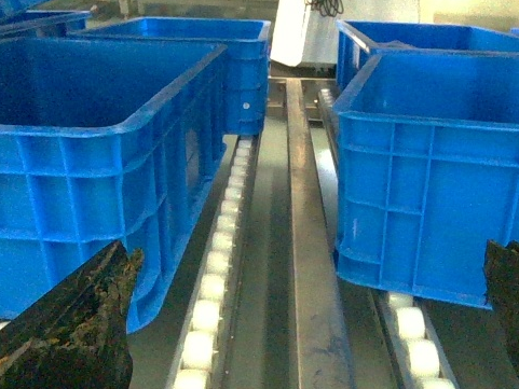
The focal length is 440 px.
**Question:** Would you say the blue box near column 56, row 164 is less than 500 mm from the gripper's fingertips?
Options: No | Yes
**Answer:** Yes

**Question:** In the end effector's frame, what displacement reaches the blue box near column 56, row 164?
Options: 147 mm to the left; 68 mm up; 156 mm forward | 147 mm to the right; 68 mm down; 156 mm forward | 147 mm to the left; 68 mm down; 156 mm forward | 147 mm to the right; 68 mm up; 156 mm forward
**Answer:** 147 mm to the left; 68 mm down; 156 mm forward

